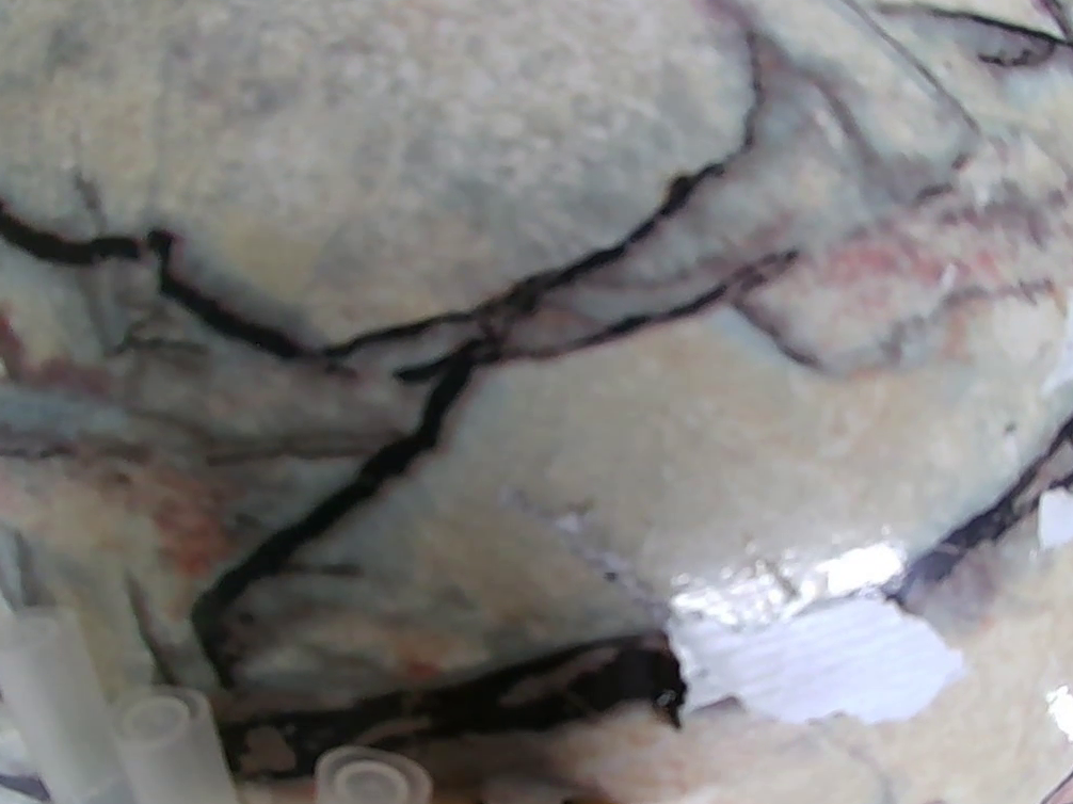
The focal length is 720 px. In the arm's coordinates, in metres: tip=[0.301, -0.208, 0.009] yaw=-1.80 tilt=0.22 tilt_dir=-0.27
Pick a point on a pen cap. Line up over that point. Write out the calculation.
Pen cap: pixel (42, 668)
Going straight down, the gripper lands at: (484, 790)
Gap right in the picture ≈ -0.060 m
Gap up in the picture ≈ 0.023 m
Picture right, in the arm's axes = (cos(yaw), sin(yaw)) = (cos(-1.80), sin(-1.80)) = (-0.227, -0.974)
Picture up, in the arm's axes = (-sin(yaw), cos(yaw)) = (0.974, -0.227)
Move = gap right · picture right + gap up · picture up = -0.060 · (-0.227, -0.974) + 0.023 · (0.974, -0.227) = (0.036, 0.053) m
Target = tip + move = (0.301, -0.208) + (0.036, 0.053) = (0.337, -0.155) m
Length of the move = √(0.036² + 0.053²) = 0.064 m
Lined up before the move (within 0.02 m)? 0.064 ≥ 0.02, so no
